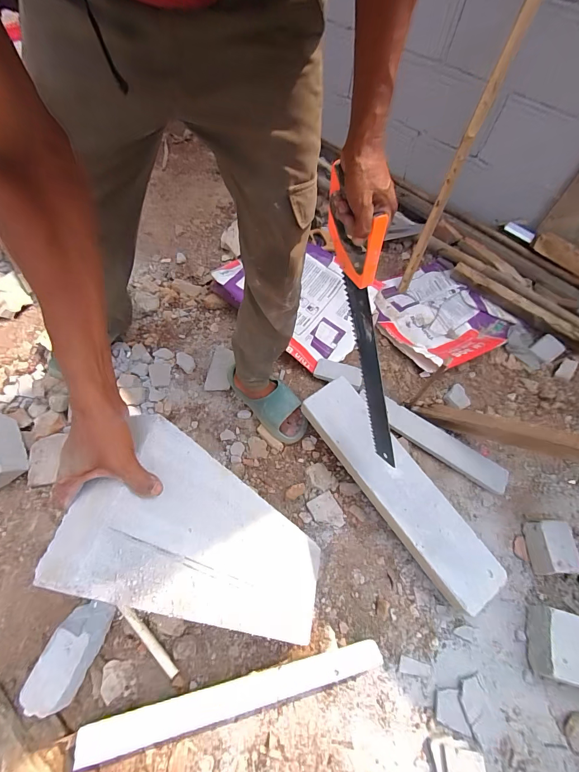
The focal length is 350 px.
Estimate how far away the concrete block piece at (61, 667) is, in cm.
71.8
